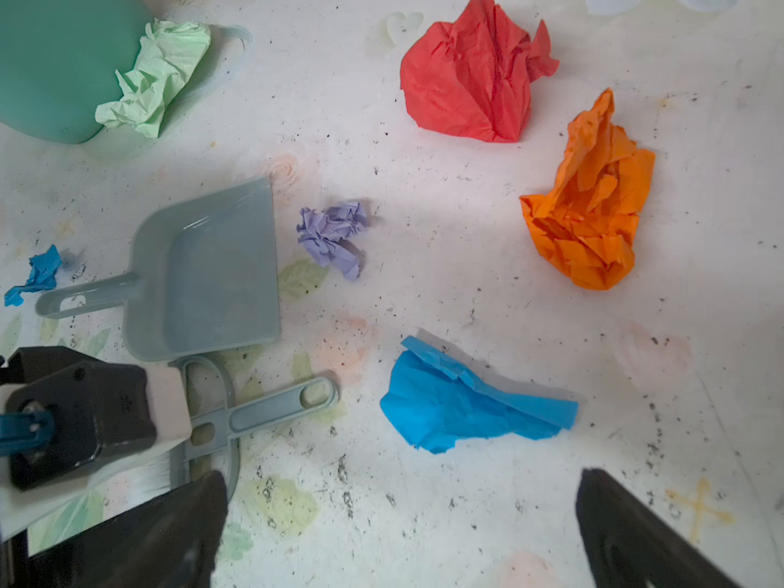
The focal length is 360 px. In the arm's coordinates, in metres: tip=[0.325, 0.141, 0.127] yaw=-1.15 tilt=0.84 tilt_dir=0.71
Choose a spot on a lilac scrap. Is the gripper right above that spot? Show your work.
Lilac scrap: pixel (329, 226)
Where the gripper would land: (463, 450)
Gap right in the picture: about -0.080 m
Gap up in the picture: about 0.130 m
Picture right, in the arm's axes = (cos(yaw), sin(yaw)) = (cos(-1.15), sin(-1.15)) = (0.408, -0.913)
Picture up, in the arm's axes = (-sin(yaw), cos(yaw)) = (0.913, 0.408)
Move = gap right * picture right + gap up * picture up = -0.080 * (0.408, -0.913) + 0.130 * (0.913, 0.408) = (0.086, 0.126) m
New position = tip + move = (0.325, 0.141) + (0.086, 0.126) = (0.411, 0.267) m
Length of the move = sqrt(0.086^2 + 0.126^2) = 0.153 m
Lined up (within 0.02 m)? 0.153 >= 0.02, so no
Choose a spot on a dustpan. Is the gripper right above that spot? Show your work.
Dustpan: pixel (196, 293)
Where the gripper would land: (463, 450)
Gap right in the picture: about -0.208 m
Gap up in the picture: about 0.104 m
Picture right, in the arm's axes = (cos(yaw), sin(yaw)) = (cos(-1.15), sin(-1.15)) = (0.408, -0.913)
Picture up, in the arm's axes = (-sin(yaw), cos(yaw)) = (0.913, 0.408)
Move = gap right * picture right + gap up * picture up = -0.208 * (0.408, -0.913) + 0.104 * (0.913, 0.408) = (0.010, 0.232) m
New position = tip + move = (0.325, 0.141) + (0.010, 0.232) = (0.335, 0.373) m
Length of the move = sqrt(0.010^2 + 0.232^2) = 0.232 m
Lined up (within 0.02 m)? 0.232 >= 0.02, so no
